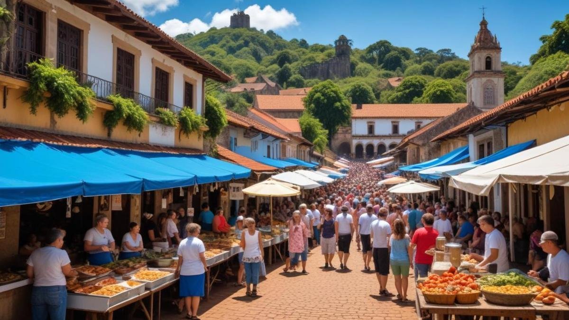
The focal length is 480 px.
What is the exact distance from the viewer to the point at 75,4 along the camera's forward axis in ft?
32.2

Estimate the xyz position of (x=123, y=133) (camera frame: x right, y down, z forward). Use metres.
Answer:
(-3.95, -0.65, 11.86)

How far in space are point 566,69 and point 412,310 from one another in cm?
503

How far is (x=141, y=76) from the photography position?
1292 cm

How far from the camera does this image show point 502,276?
6.50 m

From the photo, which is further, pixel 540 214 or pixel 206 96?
pixel 206 96

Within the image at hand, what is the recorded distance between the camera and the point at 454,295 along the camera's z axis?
5.95 meters

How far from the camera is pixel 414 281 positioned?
36.9 ft

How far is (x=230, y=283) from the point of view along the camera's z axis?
1158cm

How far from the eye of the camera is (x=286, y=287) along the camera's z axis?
11031 mm

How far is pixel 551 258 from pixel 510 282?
0.80 m

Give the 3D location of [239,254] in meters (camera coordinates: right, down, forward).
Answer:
(-1.08, 2.24, 11.48)

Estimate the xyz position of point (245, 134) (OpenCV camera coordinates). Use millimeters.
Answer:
(-1965, -1278, 24547)

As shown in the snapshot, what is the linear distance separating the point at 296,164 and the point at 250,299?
2163 cm

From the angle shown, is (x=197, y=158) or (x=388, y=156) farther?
(x=388, y=156)

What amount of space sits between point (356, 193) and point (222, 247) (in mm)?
21746

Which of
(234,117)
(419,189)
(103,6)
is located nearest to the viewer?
(103,6)

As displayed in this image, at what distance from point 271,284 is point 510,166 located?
6.06 meters

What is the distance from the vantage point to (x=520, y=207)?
13.6m

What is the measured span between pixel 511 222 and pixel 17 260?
32.8ft

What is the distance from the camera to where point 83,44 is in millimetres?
10141

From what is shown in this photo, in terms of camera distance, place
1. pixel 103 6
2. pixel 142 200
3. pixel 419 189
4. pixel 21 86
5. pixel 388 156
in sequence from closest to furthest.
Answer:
pixel 21 86, pixel 103 6, pixel 142 200, pixel 419 189, pixel 388 156

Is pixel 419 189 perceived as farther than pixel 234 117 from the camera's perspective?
No
